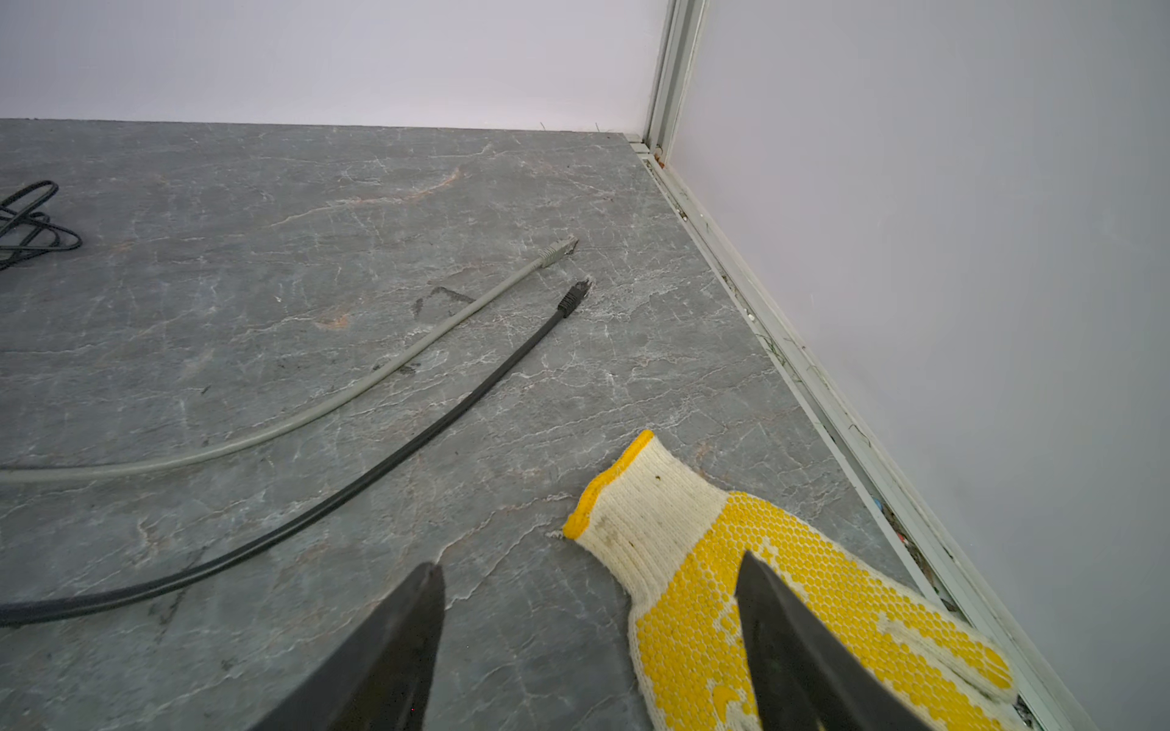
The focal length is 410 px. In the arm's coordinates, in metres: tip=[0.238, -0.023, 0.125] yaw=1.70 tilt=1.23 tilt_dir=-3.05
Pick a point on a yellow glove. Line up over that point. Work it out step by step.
Yellow glove: pixel (695, 571)
Spot straight below the gripper: (561, 670)
Gap right in the picture ≈ 0.064 m
Gap up in the picture ≈ 0.036 m
Picture right, in the arm's axes = (cos(yaw), sin(yaw)) = (cos(1.70), sin(1.70)) = (-0.129, 0.992)
Picture up, in the arm's axes = (-sin(yaw), cos(yaw)) = (-0.992, -0.129)
Move = gap right · picture right + gap up · picture up = 0.064 · (-0.129, 0.992) + 0.036 · (-0.992, -0.129) = (-0.044, 0.059) m
Target = tip + move = (0.238, -0.023) + (-0.044, 0.059) = (0.194, 0.036) m
Distance to move = √((-0.044)² + 0.059²) = 0.074 m
Lined up before moving (within 0.02 m)? 0.074 ≥ 0.02, so no
